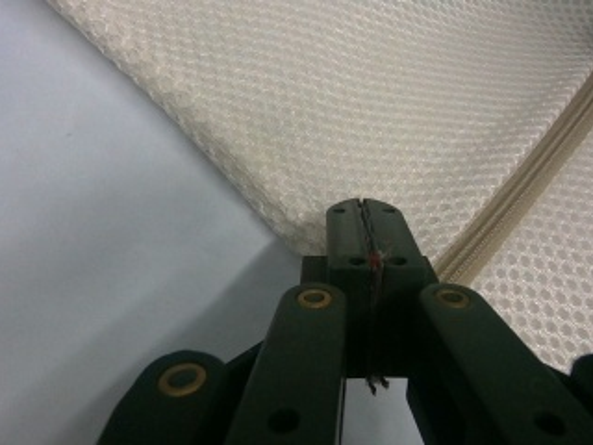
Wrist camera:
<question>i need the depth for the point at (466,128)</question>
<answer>13.1 centimeters</answer>
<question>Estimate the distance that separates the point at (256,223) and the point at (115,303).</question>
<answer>4.0 centimeters</answer>
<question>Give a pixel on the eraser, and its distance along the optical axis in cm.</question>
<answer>not in view</answer>
